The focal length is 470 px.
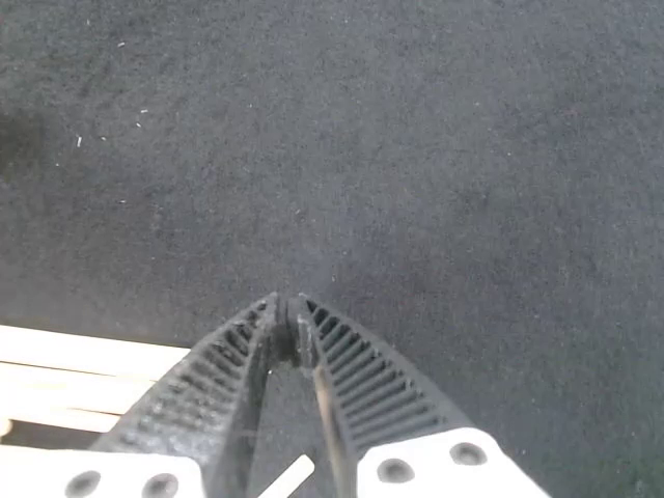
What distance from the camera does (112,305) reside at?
0.163m

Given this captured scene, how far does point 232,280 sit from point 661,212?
15.5 centimetres

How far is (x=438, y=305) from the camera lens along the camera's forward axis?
163 mm

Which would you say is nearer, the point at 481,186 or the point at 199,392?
the point at 199,392

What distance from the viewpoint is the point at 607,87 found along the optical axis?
17.9 centimetres

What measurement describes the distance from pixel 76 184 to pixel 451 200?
136mm

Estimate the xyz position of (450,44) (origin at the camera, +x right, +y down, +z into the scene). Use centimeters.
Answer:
(4.8, -7.6, 18.3)

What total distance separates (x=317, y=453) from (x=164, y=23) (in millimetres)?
168

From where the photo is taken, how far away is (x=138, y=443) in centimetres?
8.1

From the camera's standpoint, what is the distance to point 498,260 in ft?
0.545

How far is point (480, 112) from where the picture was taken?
177 mm

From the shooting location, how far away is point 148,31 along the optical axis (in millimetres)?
183

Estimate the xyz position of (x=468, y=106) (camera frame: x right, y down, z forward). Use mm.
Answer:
(54, -51, 178)

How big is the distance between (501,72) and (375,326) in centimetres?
10.8

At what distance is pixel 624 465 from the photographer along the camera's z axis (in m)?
0.153

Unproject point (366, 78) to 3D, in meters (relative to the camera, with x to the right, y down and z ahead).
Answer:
(0.016, -0.062, 0.180)

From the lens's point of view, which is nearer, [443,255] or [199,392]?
[199,392]

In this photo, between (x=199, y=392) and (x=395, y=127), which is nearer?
(x=199, y=392)

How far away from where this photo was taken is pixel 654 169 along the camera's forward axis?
172mm

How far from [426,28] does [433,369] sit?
5.06 inches

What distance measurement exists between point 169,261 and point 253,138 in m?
0.054
